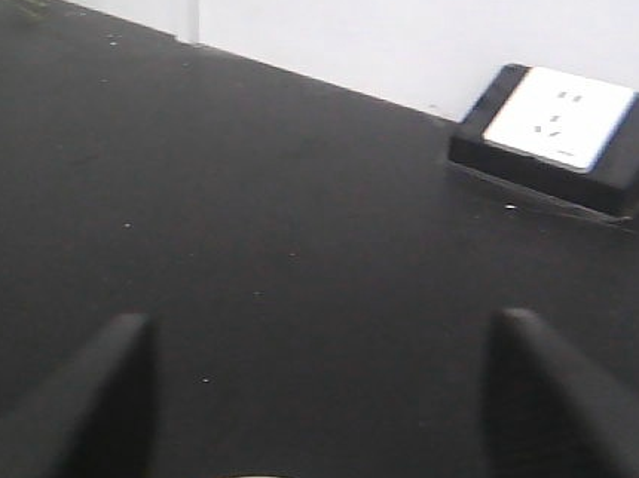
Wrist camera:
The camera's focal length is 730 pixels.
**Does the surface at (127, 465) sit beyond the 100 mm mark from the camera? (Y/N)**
N.

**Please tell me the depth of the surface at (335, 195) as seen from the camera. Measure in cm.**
54.9 cm.

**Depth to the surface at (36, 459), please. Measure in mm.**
78 mm.

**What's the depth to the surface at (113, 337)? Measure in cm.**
10.6 cm.

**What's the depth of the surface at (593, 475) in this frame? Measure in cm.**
8.0 cm.

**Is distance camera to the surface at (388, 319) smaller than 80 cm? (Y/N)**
Y.

